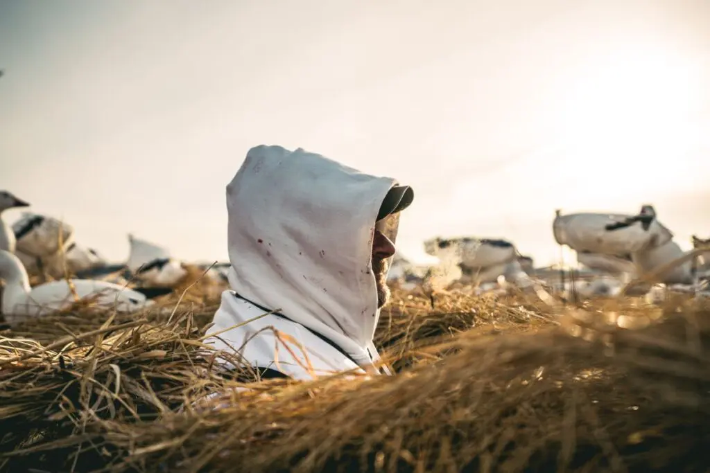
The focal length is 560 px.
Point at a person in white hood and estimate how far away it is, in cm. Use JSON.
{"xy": [306, 264], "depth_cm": 102.0}
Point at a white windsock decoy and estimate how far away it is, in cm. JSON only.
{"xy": [611, 232], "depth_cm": 271.8}
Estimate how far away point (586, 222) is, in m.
2.79
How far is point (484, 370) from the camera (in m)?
0.66
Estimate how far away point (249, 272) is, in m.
1.03
